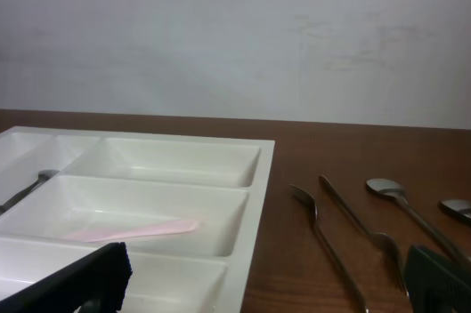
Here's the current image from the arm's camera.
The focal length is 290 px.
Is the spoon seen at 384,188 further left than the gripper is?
No.
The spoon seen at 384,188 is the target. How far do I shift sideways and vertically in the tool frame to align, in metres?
right by 0.167, then down by 0.143
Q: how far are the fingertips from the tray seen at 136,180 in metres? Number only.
0.295
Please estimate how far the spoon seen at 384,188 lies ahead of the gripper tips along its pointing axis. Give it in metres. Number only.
0.277
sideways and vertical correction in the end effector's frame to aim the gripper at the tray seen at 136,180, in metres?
left by 0.155, then down by 0.104
